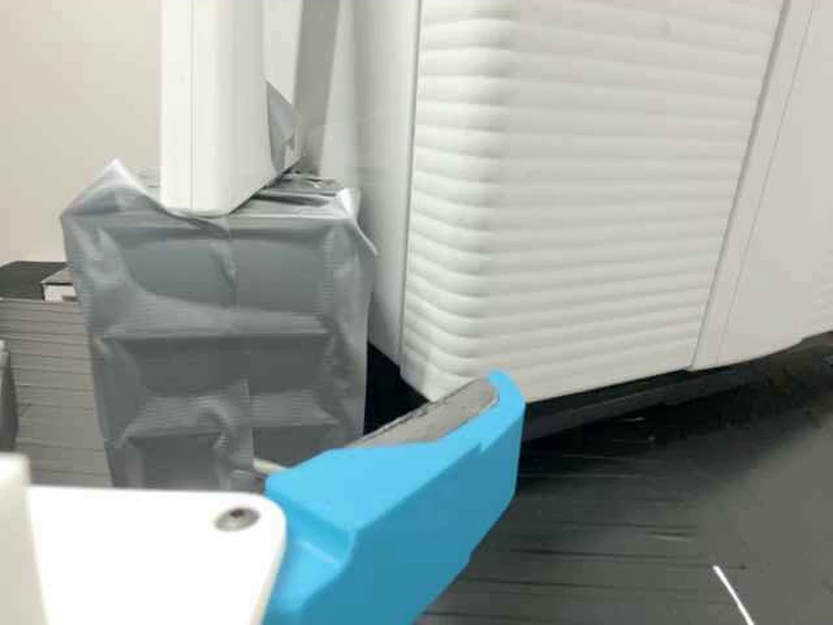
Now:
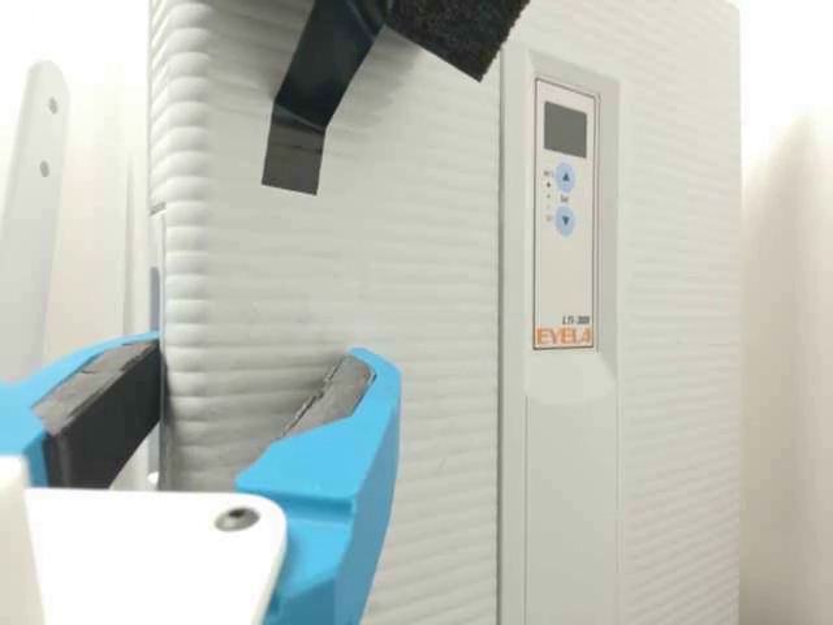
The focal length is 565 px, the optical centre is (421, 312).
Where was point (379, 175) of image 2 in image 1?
out of view
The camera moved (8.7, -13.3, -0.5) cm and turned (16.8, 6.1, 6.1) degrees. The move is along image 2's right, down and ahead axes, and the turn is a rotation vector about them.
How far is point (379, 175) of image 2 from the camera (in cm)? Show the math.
Match in image 1: out of view, so can't triangulate
Depth ~ 13.8 cm
